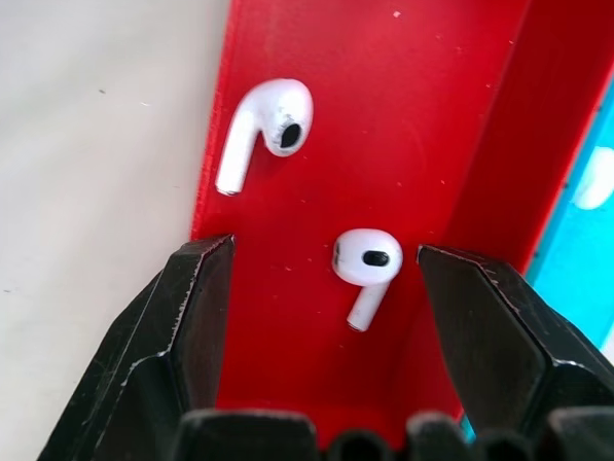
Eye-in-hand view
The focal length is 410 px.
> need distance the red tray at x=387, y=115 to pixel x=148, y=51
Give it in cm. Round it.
6 cm
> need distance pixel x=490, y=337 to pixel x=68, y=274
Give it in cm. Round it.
10 cm
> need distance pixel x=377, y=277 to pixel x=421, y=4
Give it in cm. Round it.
7 cm
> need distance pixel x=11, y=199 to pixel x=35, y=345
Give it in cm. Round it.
4 cm
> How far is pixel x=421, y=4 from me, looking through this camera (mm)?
94 mm
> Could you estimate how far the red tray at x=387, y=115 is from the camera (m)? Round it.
0.10 m
